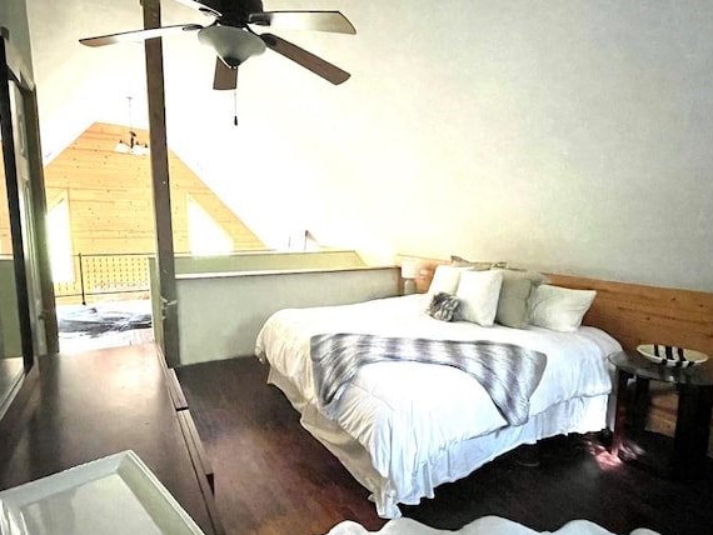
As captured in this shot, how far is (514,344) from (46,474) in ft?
7.58

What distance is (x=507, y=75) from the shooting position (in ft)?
8.12

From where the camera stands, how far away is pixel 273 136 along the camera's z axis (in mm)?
5254

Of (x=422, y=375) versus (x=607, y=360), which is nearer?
(x=422, y=375)

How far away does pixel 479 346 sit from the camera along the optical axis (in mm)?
2536

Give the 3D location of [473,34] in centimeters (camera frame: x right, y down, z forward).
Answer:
(64, -127, 240)

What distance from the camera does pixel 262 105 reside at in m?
4.83

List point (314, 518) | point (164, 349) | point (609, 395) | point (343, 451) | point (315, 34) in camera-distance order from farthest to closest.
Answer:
point (164, 349) → point (315, 34) → point (609, 395) → point (343, 451) → point (314, 518)

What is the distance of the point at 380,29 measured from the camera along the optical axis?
282 cm

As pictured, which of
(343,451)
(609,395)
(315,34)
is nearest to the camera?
(343,451)

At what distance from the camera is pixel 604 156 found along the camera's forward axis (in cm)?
246

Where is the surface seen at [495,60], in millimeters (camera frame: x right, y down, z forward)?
(778, -1151, 2444)

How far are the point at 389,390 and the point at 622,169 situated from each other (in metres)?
1.81

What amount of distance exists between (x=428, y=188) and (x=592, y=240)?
1455mm

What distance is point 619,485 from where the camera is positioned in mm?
2208

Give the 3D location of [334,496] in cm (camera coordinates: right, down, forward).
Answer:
(-11, 111, 209)

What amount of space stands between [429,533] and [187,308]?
3019mm

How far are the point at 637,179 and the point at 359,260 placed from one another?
13.3ft

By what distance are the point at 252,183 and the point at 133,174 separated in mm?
2565

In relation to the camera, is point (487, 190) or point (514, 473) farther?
point (487, 190)

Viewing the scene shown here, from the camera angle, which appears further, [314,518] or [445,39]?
[445,39]

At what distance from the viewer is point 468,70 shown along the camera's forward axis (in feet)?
8.64

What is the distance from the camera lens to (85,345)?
499cm
